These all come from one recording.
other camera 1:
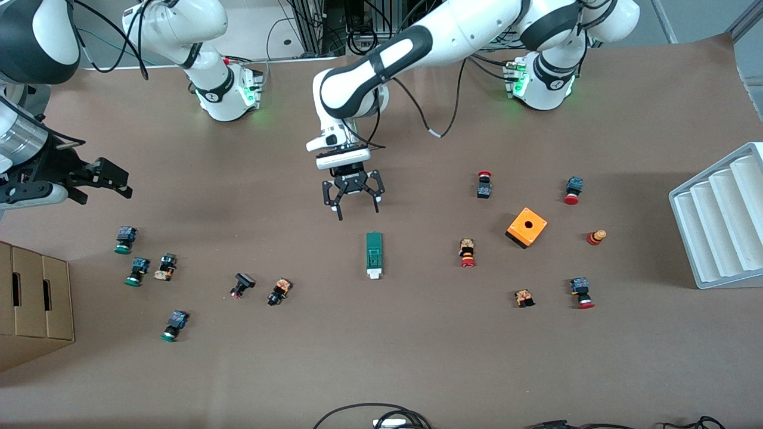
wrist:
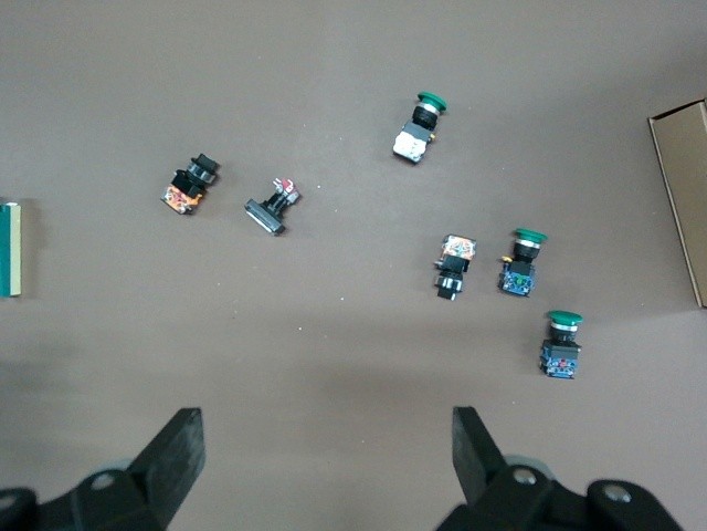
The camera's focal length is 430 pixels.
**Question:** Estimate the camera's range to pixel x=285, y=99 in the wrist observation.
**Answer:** 21.1 inches

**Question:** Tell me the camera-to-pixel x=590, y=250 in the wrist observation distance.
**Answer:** 20.7 inches

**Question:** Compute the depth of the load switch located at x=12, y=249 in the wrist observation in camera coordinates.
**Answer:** 21.7 inches

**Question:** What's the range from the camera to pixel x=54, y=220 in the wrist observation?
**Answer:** 22.1 inches

